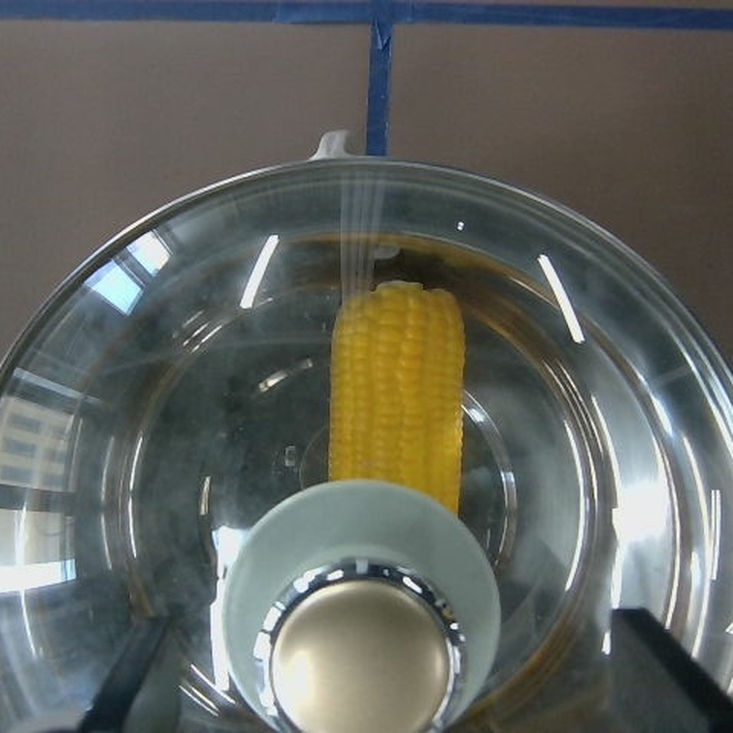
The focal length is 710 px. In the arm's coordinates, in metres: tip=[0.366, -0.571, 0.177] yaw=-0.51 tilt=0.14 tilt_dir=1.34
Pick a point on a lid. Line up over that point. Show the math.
Lid: at (153, 413)
Spot straight below the gripper: (388, 626)
Offset right in the image ≈ -0.081 m
Offset up in the image ≈ 0.048 m
Image right, in the arm's axes = (cos(yaw), sin(yaw)) = (cos(-0.51), sin(-0.51)) = (0.873, -0.488)
Image up, in the arm's axes = (-sin(yaw), cos(yaw)) = (0.488, 0.873)
Move = offset right × image right + offset up × image up = -0.081 × (0.873, -0.488) + 0.048 × (0.488, 0.873) = (-0.047, 0.081) m
New position = tip + move = (0.366, -0.571) + (-0.047, 0.081) = (0.319, -0.490) m
Length of the move = √((-0.047)² + 0.081²) = 0.094 m
Lined up before moving (within 0.02 m)? 0.094 ≥ 0.02, so no
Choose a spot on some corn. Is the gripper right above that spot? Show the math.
Corn: at (397, 339)
Spot straight below the gripper: (388, 626)
Offset right in the image ≈ 0.007 m
Offset up in the image ≈ 0.071 m
Image right, in the arm's axes = (cos(yaw), sin(yaw)) = (cos(-0.51), sin(-0.51)) = (0.873, -0.488)
Image up, in the arm's axes = (-sin(yaw), cos(yaw)) = (0.488, 0.873)
Move = offset right × image right + offset up × image up = 0.007 × (0.873, -0.488) + 0.071 × (0.488, 0.873) = (0.041, 0.059) m
New position = tip + move = (0.366, -0.571) + (0.041, 0.059) = (0.407, -0.512) m
Length of the move = √(0.041² + 0.059²) = 0.072 m
Lined up (within 0.02 m)? 0.072 ≥ 0.02, so no
